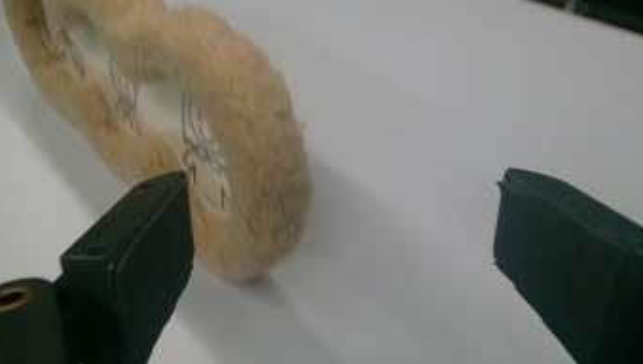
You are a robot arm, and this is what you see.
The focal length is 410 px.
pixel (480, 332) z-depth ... 22 cm
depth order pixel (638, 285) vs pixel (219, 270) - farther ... Pixel (219, 270)
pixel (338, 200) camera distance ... 27 cm
